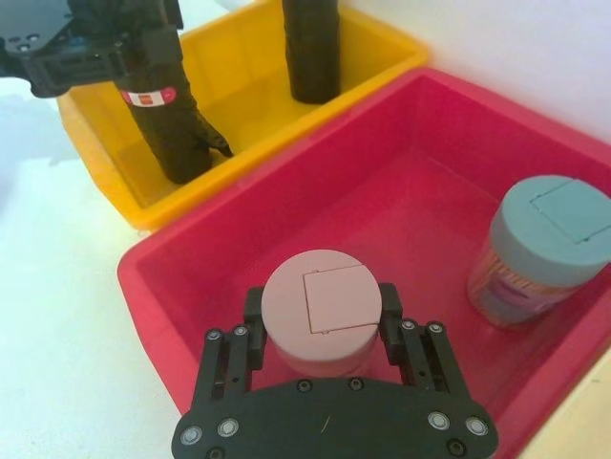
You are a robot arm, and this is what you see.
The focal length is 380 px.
**Question:** Which object, the spot at column 430, row 388 or the spot at column 430, row 34, has more distance to the camera?
a) the spot at column 430, row 34 b) the spot at column 430, row 388
**Answer:** a

**Question:** What is the distance between the spot at column 137, row 68 and the spot at column 219, row 341, measured point to point?
a) 16.6cm b) 9.6cm c) 28.7cm d) 49.6cm
**Answer:** a

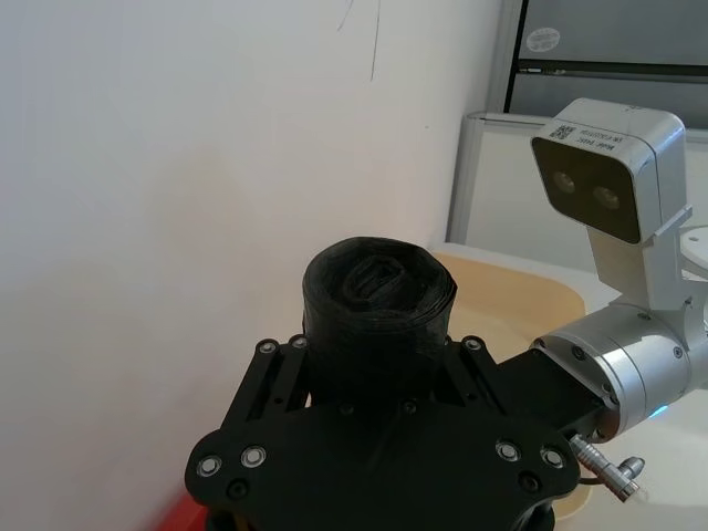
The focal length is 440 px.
**Question:** Which object, the spot at column 268, row 445 or the spot at column 205, row 115, has more distance to the camera?
a) the spot at column 205, row 115 b) the spot at column 268, row 445
**Answer:** a

**Question:** What is the distance between the spot at column 305, row 96 and the spot at column 389, row 195, measured point to point?
a) 17.0cm b) 12.1cm c) 34.0cm d) 24.1cm
**Answer:** d

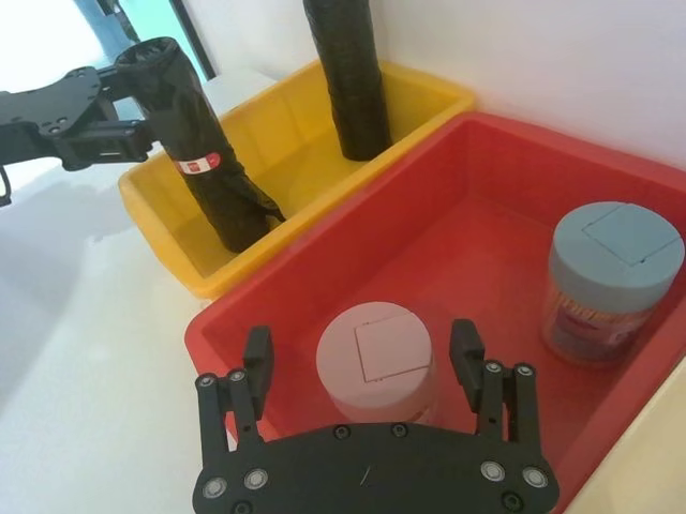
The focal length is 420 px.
**Question:** Which object, the spot at column 531, row 257 or the spot at column 250, row 127, has more distance to the camera?
a) the spot at column 250, row 127 b) the spot at column 531, row 257
**Answer:** a

**Question:** What is the distance between the spot at column 257, row 490 and the spot at column 531, row 257, measured point to point?
a) 23.9cm b) 35.8cm
**Answer:** a

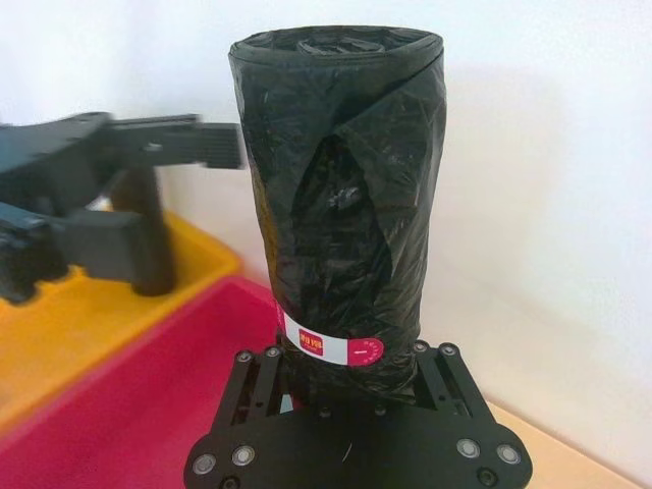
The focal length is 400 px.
**Question:** Which object, the spot at column 481, row 44 or the spot at column 124, row 87, has more distance to the camera?
a) the spot at column 124, row 87 b) the spot at column 481, row 44
**Answer:** a

**Question:** What is the distance between the spot at column 124, row 87 and the spot at column 481, row 44, measured point to point?
a) 34.2cm b) 66.0cm
**Answer:** a

